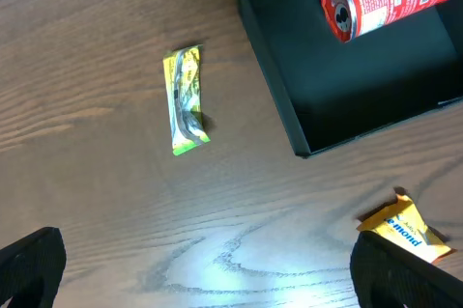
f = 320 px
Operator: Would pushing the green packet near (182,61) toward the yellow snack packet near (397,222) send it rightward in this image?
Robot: yes
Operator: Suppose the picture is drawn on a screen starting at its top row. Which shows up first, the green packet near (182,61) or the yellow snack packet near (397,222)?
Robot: the green packet
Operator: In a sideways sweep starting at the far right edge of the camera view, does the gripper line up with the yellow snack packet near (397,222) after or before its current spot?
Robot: before
